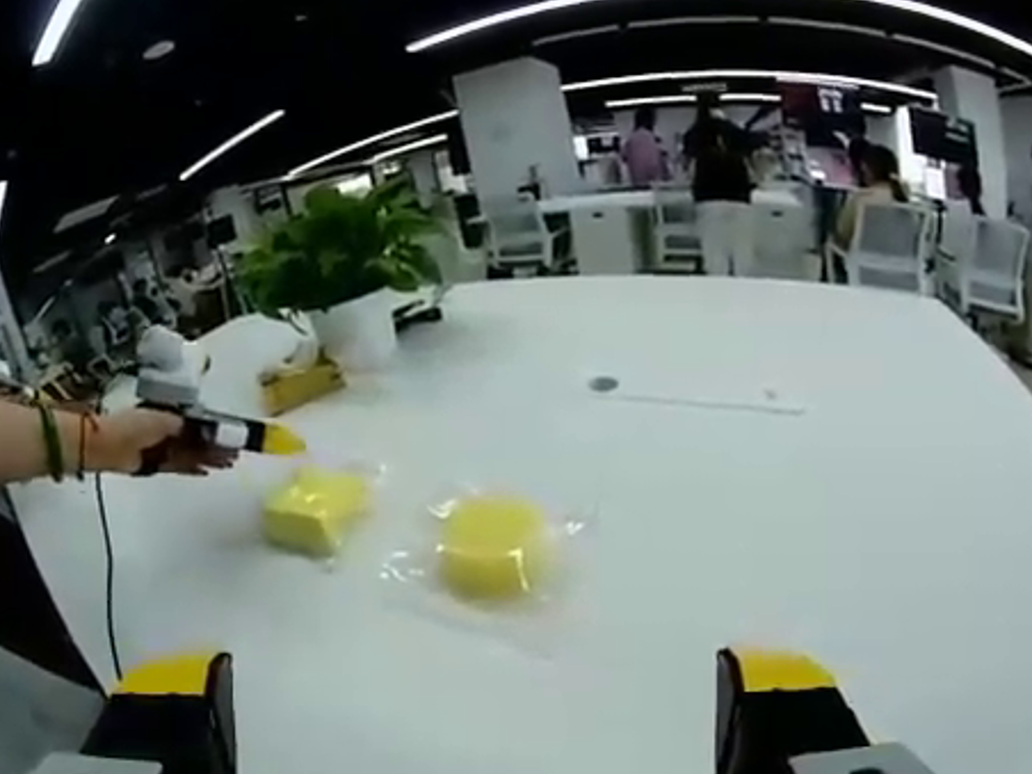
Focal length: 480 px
**Question:** To get the white pot at (357,329) more centred, should the arm rotate the camera a bit right?
**Answer:** no

**Question:** Taking max over x of the image's centre point and the leafy plant at (350,247), which would be picked, the object or the centre?
**Answer:** the centre

**Question:** If arms enter from the left and right edges of the photo and the nearer arm always does the grasp, should the right arm take the white pot at (357,329)?
**Answer:** no

